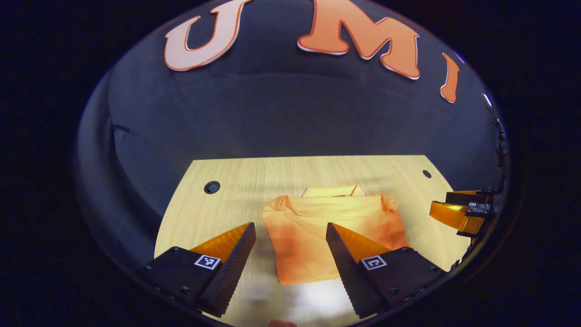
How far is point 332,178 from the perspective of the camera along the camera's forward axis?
44.2cm

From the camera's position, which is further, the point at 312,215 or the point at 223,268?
the point at 312,215

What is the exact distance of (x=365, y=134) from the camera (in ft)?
1.42

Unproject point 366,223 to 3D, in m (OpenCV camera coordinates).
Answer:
(0.187, 0.160, 0.294)

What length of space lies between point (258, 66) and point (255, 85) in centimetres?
5.5

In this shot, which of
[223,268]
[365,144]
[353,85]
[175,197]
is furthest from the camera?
[365,144]

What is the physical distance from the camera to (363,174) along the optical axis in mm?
456

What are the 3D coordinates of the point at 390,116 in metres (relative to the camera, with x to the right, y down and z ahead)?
(0.328, -0.183, 0.367)

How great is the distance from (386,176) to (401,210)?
168 millimetres

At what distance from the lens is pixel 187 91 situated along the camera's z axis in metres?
0.26

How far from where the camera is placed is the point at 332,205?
0.34 meters

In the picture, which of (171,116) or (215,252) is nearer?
(215,252)

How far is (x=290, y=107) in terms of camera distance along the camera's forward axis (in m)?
0.35

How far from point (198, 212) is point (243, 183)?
0.17 metres

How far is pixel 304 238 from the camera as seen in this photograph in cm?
27.4

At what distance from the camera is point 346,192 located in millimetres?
385

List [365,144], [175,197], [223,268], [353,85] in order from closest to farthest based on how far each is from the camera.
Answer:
[223,268], [353,85], [175,197], [365,144]

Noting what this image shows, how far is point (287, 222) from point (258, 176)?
0.20 metres

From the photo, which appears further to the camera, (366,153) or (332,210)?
(366,153)

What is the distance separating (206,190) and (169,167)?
9.28 inches

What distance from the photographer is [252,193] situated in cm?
39.3

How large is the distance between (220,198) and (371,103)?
53.1 centimetres

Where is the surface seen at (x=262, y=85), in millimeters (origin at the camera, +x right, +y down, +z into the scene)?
(-67, -218, 290)
